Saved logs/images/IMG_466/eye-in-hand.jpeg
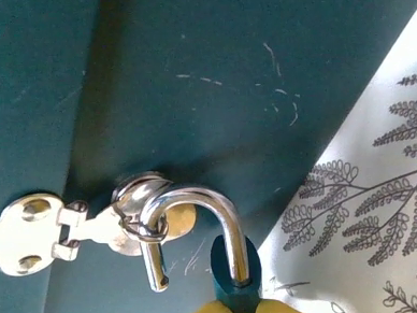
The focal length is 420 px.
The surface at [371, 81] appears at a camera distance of 0.088 m.
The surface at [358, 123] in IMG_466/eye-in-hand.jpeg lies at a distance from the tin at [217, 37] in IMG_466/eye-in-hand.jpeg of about 0.042 m.
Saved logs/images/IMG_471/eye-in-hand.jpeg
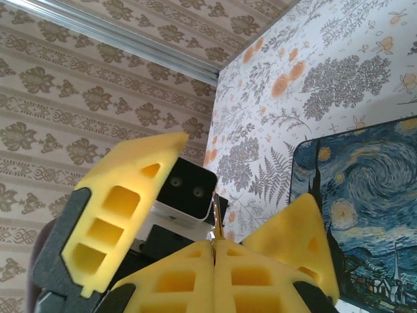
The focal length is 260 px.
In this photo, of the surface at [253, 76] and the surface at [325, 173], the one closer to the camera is the surface at [325, 173].
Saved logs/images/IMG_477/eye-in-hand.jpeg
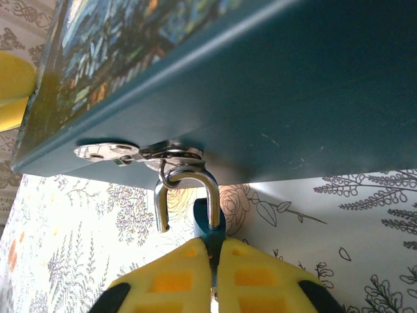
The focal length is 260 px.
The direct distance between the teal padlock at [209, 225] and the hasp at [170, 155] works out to 0.034 m.
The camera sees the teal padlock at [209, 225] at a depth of 0.093 m.
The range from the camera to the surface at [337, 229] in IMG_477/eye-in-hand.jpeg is 0.081 m.
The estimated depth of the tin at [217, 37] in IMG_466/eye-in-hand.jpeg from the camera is 0.066 m.
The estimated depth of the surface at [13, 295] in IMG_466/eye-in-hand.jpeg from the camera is 0.092 m.
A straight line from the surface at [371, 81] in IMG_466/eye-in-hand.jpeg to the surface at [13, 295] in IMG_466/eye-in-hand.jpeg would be 0.090 m long.
